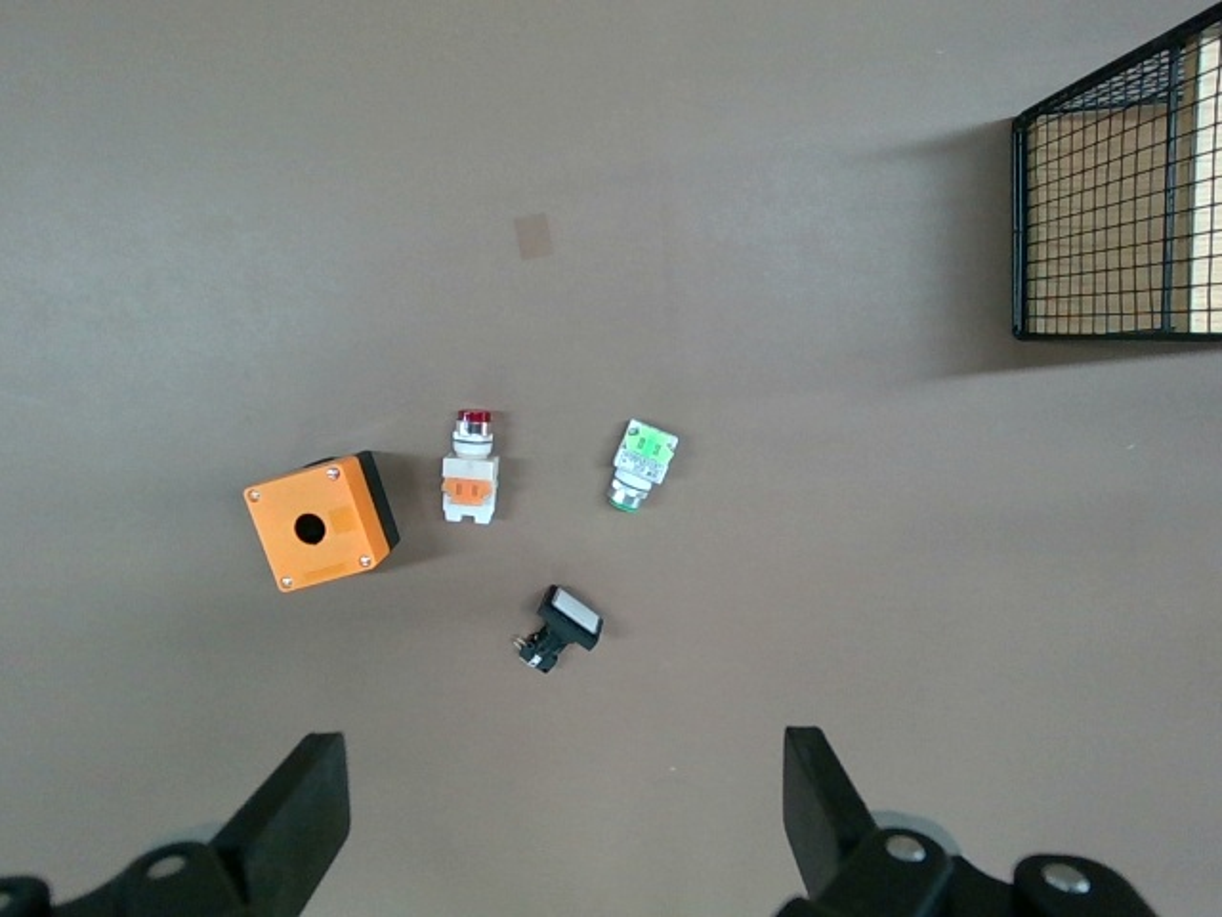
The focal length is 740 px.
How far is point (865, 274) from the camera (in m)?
0.537
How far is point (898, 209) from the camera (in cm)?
52.9
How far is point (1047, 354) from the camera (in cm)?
54.8
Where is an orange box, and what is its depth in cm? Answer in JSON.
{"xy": [325, 524], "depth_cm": 50.2}
